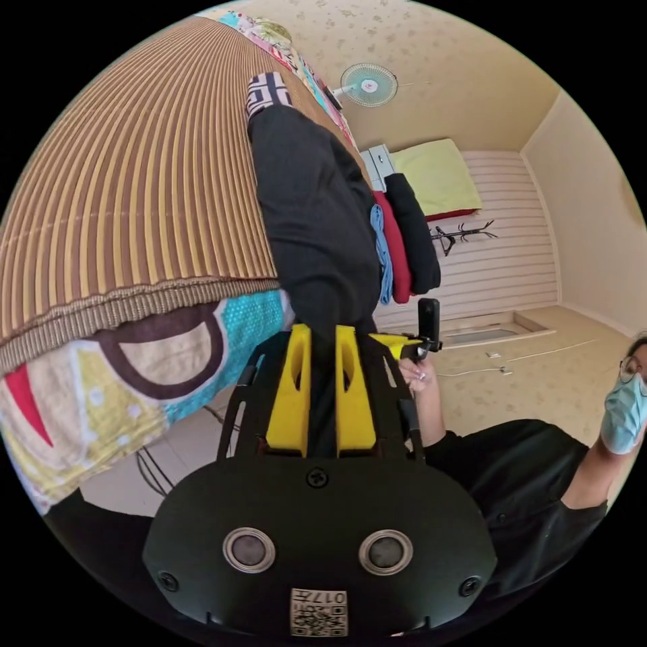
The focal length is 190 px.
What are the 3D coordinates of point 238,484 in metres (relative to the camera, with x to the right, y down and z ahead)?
(-0.026, 0.046, 0.042)

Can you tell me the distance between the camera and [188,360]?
0.112 metres

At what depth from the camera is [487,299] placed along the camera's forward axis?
8.020ft

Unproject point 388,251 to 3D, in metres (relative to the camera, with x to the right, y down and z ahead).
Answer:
(0.246, -0.311, 0.690)

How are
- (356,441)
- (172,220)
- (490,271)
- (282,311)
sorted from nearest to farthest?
1. (356,441)
2. (172,220)
3. (282,311)
4. (490,271)

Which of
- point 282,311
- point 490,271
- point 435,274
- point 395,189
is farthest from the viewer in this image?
point 490,271

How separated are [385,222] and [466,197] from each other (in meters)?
2.510

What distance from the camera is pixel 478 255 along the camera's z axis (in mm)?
2277

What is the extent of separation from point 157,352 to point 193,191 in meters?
0.127

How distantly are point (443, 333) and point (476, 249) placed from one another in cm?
146.5

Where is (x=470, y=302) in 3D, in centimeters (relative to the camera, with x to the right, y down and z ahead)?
(239.1, -45.4, 260.0)

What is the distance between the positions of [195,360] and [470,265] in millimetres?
3447

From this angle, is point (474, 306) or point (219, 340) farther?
point (474, 306)

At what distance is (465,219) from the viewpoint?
216.2 centimetres

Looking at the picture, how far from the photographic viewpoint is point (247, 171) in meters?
0.164

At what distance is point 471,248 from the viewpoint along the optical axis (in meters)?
2.289

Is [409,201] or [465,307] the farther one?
[465,307]

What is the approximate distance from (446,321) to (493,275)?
3.695ft

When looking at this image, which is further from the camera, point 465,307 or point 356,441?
point 465,307

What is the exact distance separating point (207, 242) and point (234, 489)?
0.506 ft

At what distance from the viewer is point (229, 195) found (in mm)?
141

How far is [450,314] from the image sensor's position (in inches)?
111.09

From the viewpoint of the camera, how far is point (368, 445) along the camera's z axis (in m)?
0.062
